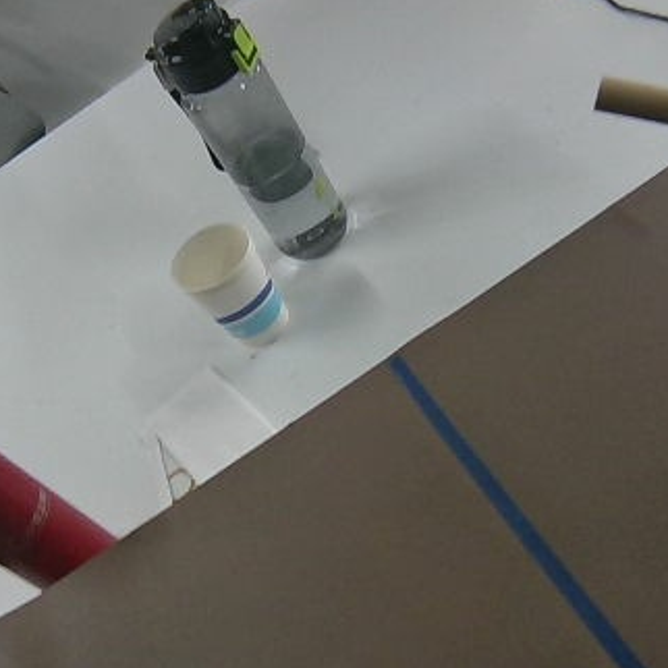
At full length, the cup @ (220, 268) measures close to ten centimetres.
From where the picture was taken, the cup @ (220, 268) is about seventy-five centimetres away.
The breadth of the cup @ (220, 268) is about six centimetres.
